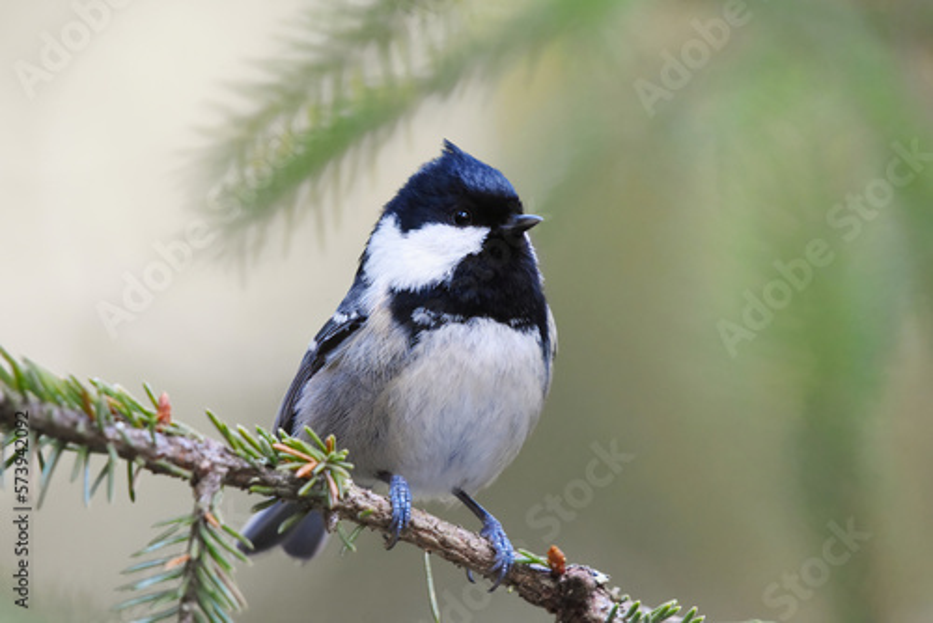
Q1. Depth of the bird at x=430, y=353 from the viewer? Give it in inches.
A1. Maybe 10.8 in.

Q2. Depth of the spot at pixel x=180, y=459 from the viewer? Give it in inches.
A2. Maybe 7.2 in.

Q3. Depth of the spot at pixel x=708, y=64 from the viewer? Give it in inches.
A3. Maybe 9.3 in.

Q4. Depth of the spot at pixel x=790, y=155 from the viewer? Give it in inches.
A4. Maybe 8.8 in.

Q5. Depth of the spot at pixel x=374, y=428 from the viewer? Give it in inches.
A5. Maybe 11.0 in.

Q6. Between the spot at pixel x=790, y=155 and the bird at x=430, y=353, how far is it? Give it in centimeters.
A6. They're about 8.6 cm apart.

